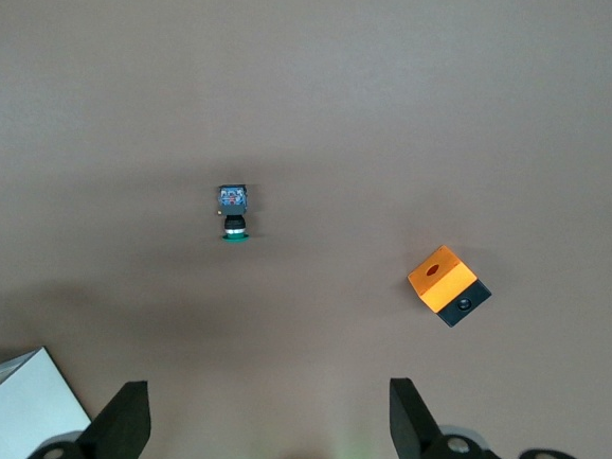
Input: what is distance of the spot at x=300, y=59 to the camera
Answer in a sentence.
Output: It's roughly 53.3cm from the lens.
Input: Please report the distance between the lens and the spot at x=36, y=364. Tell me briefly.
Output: Looks like 61.5cm.
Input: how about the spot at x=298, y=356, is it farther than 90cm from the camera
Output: no
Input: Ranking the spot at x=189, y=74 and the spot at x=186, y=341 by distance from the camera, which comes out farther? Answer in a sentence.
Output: The spot at x=186, y=341 is deeper.
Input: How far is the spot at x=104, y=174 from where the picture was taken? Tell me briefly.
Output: Close to 57.4cm.
